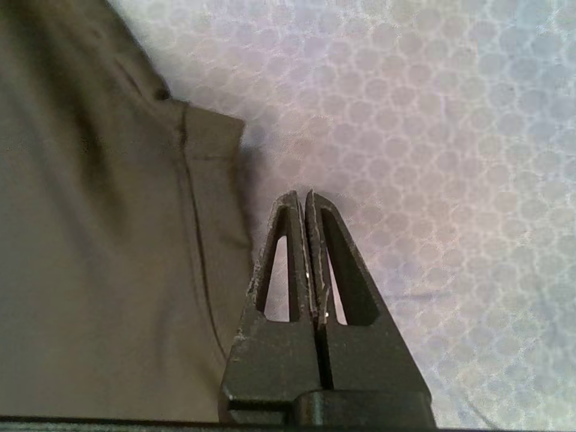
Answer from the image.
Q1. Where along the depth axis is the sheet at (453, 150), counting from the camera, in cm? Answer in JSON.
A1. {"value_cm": 12.8}

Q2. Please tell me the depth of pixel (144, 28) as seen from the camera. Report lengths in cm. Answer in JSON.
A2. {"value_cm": 13.5}

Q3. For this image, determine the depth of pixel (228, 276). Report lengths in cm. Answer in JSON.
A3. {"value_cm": 14.2}

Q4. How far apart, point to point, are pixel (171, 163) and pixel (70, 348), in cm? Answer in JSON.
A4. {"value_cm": 9.5}

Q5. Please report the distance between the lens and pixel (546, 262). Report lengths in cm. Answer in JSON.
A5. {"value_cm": 13.1}

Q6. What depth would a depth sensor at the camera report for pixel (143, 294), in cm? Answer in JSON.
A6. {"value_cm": 15.0}

